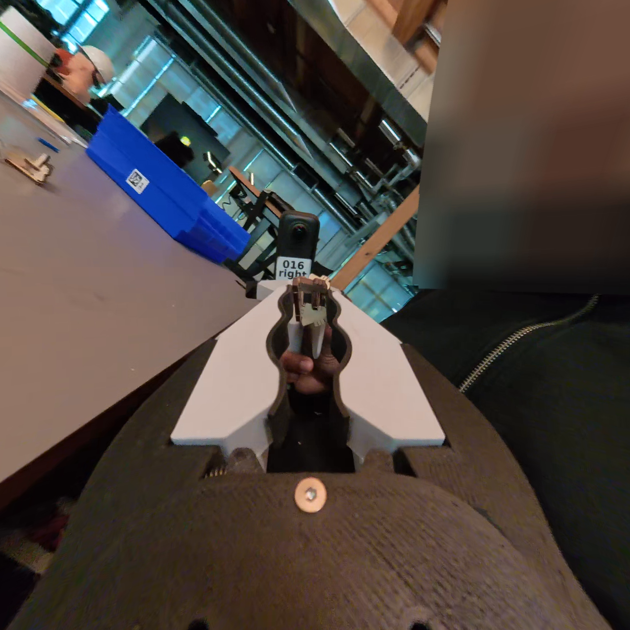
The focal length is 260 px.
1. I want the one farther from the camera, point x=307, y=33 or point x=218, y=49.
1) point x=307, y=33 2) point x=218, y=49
2
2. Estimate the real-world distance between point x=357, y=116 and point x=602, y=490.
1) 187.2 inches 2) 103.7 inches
1
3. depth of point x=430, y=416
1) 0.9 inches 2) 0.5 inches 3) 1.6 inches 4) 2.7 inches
4
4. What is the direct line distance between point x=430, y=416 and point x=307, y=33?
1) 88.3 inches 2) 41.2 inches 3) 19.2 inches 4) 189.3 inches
4
